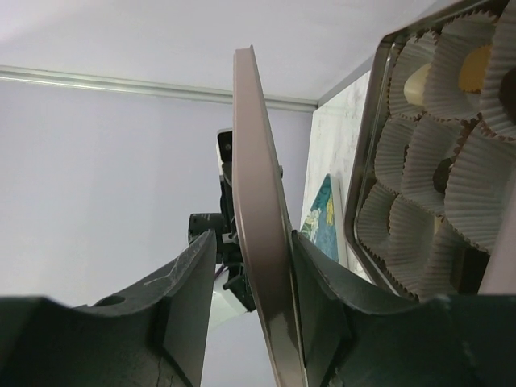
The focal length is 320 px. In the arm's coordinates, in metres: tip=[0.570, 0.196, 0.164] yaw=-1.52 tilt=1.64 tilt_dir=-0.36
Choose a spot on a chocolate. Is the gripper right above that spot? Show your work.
Chocolate: pixel (441, 173)
Where the gripper would land: (491, 268)
Error right in the picture ≈ 0.024 m (measured in the arm's xy plane; from this camera angle, the point appears left of the landing spot)
Error up in the picture ≈ 0.073 m
Picture right, in the arm's axes = (cos(yaw), sin(yaw)) = (cos(-1.52), sin(-1.52)) = (0.051, -0.999)
Picture up, in the arm's axes = (-sin(yaw), cos(yaw)) = (0.999, 0.051)
Move = error right × picture right + error up × picture up = 0.024 × (0.051, -0.999) + 0.073 × (0.999, 0.051) = (0.074, -0.020) m
New position = tip + move = (0.570, 0.196) + (0.074, -0.020) = (0.644, 0.176) m
Length of the move = √(0.074² + (-0.020)²) = 0.077 m
Lined up (within 0.02 m)? 0.077 ≥ 0.02, so no
